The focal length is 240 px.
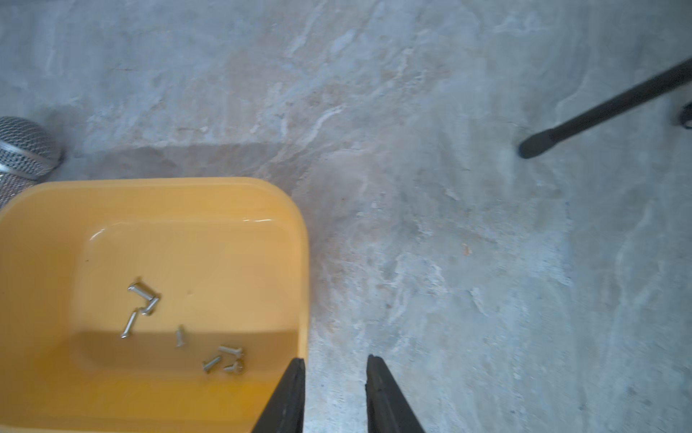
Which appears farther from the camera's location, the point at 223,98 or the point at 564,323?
the point at 223,98

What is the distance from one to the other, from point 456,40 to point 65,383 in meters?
0.491

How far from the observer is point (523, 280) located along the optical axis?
0.220m

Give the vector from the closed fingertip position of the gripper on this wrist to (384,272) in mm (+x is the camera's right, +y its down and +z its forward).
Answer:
(45, -12, 134)

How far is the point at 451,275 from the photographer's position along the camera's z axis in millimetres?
225

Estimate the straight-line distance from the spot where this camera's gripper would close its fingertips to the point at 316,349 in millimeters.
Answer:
139

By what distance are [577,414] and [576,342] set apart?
5.4 cm

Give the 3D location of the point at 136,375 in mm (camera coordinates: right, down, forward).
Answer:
(-186, 127, 226)

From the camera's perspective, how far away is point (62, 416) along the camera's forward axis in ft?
0.581

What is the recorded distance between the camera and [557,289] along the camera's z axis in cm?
21.8

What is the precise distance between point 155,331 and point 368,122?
28.3 centimetres

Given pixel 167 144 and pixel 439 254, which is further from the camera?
pixel 167 144

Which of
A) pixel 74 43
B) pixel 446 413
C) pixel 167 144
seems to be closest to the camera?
pixel 446 413

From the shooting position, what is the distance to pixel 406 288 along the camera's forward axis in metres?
0.226

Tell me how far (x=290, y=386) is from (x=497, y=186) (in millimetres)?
247

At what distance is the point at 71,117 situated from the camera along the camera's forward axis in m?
0.276

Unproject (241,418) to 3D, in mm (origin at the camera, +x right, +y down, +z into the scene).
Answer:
(-66, 125, 172)

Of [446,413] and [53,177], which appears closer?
[446,413]

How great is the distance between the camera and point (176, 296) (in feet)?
0.770

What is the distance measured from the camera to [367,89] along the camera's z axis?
10.12 inches

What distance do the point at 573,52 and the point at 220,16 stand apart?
0.384 metres

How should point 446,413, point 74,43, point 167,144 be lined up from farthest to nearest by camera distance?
point 74,43
point 167,144
point 446,413

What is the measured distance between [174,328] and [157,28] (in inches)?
12.55

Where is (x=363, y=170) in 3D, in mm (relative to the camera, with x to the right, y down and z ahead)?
(28, -55, 244)

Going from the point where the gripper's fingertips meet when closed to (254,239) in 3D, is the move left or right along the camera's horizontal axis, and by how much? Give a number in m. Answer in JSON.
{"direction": "left", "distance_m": 0.080}

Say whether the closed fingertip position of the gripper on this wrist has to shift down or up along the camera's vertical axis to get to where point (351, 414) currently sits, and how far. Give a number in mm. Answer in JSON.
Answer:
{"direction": "down", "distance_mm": 101}

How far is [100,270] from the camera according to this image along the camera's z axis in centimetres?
24.2
